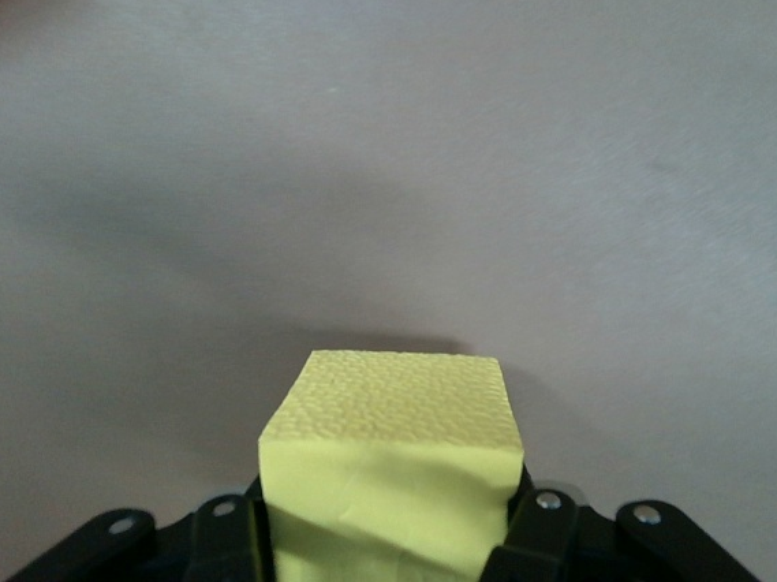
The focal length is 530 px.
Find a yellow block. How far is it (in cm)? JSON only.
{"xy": [391, 452], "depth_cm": 11.4}
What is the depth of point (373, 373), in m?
0.15
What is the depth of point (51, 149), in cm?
19.0
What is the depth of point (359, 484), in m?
0.11
